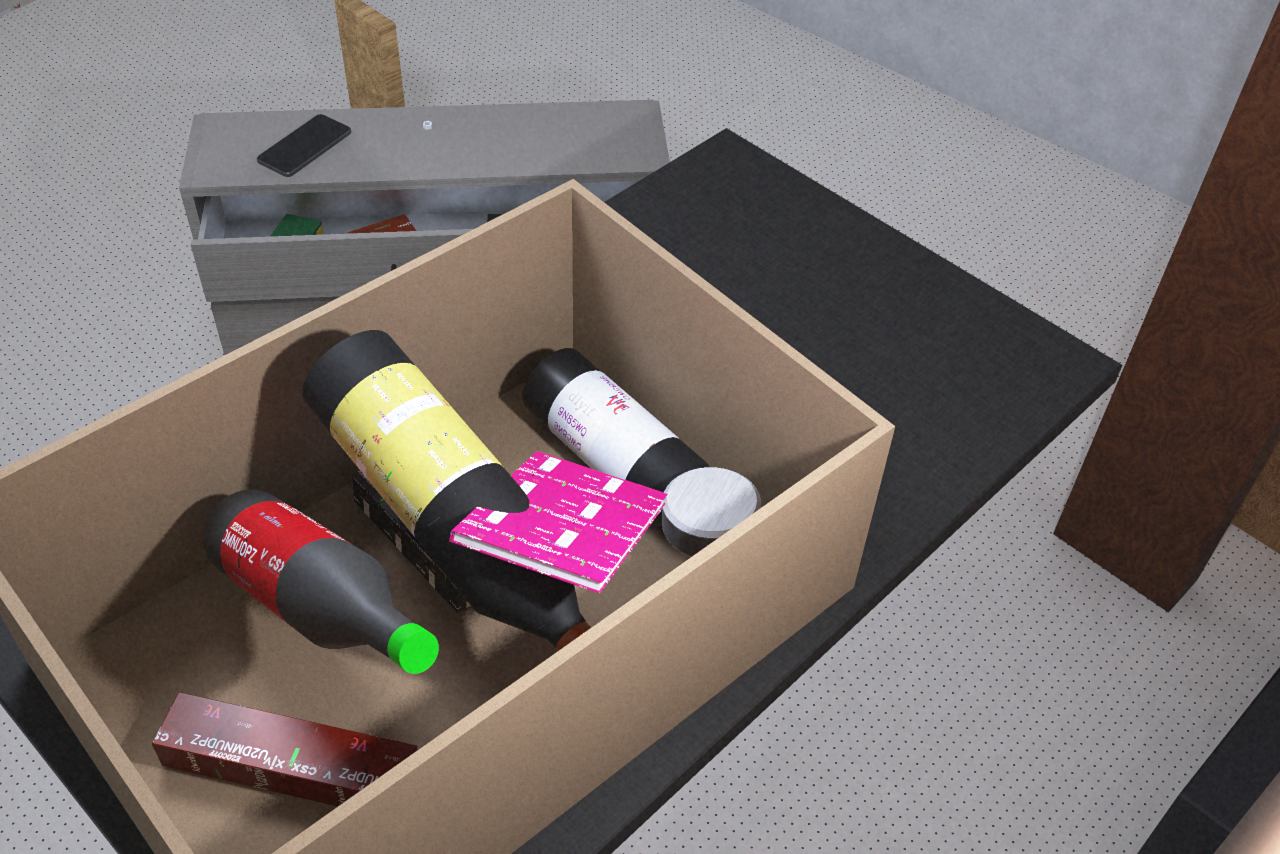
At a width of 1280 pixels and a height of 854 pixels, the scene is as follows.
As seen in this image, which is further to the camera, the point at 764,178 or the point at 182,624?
the point at 764,178

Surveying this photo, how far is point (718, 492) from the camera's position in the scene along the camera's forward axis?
116.9 centimetres

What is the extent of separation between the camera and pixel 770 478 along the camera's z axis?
4.056 feet

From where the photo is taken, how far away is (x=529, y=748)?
964 millimetres

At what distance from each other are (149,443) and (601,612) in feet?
1.332

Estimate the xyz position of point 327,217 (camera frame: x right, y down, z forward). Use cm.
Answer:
(-49.6, -33.3, 215.9)

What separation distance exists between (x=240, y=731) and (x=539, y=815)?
24.7 cm

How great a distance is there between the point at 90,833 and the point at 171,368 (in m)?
0.974

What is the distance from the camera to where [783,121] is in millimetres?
3292

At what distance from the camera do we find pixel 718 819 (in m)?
2.087

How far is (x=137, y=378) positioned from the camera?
266.2 centimetres

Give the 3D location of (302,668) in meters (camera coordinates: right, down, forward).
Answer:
(-0.287, 0.206, 1.158)

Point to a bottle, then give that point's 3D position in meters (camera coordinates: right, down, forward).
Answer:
(312, 578), at (-0.237, 0.110, 0.985)

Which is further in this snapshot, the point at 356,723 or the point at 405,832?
the point at 356,723

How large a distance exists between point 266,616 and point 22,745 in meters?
1.187

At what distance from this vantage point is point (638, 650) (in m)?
0.991

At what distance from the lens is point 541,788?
3.351 ft

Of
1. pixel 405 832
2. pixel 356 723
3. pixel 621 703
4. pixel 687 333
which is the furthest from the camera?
pixel 687 333
